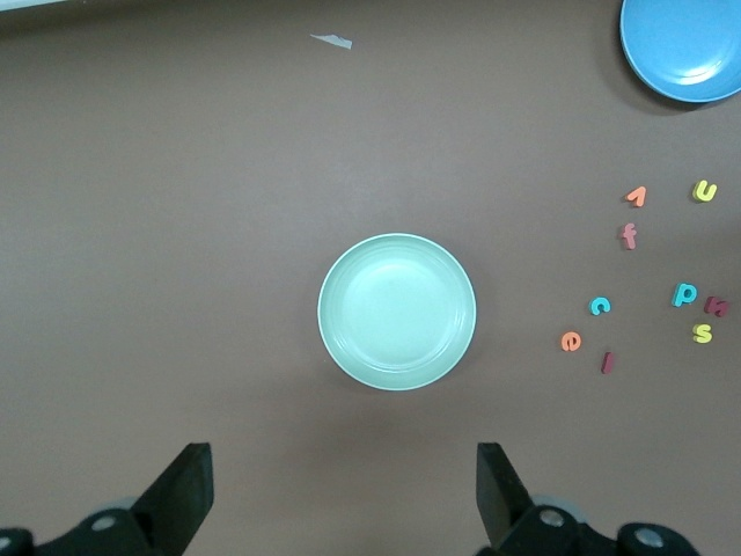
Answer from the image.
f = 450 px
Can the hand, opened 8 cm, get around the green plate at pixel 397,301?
No
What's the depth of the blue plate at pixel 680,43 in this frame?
56 cm
